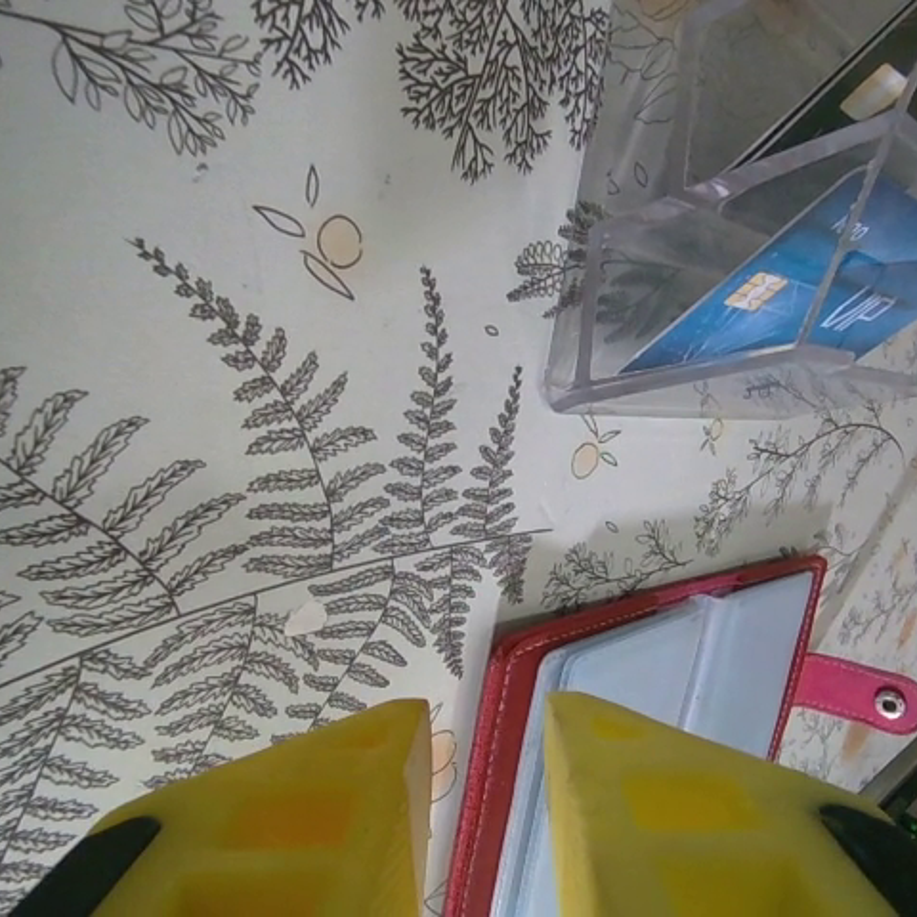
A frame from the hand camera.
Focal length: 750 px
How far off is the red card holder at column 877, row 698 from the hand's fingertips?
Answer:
22.6cm
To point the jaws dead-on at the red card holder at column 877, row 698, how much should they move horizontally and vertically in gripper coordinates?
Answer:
14.1cm right; 11.9cm down
